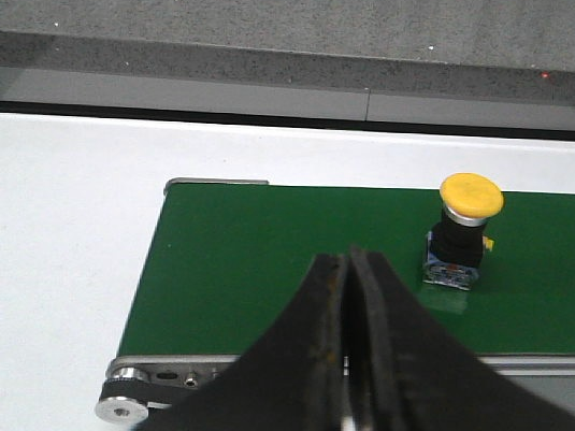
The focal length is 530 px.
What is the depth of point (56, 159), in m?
0.522
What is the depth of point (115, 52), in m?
0.539
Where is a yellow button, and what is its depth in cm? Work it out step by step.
Location: (466, 192)
Edge pixels: (441, 195), (502, 195)
Apparent span = 502 - 441 = 61 px
True span ~ 3.6 cm
Distance = focal length * true span / apparent span = 530 * 3.6 / 61 = 31.3 cm
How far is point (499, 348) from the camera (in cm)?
32.1
